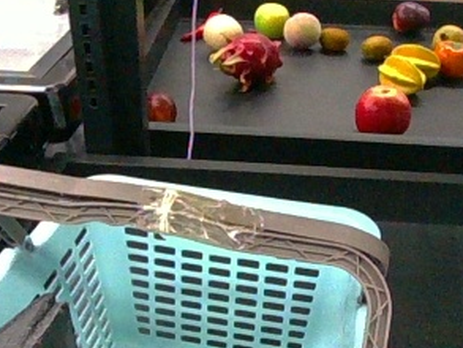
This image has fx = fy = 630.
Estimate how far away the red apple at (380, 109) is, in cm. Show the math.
Actual size ≈ 8.9 cm
Edge pixels: (356, 109), (410, 109)
Size in the image = 410 − 356 = 54 px
Depth = focal length × actual size / size in the image = 630 × 8.9 / 54 = 103.8 cm
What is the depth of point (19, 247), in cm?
49.5
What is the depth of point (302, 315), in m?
0.62
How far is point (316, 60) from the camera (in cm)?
137.8
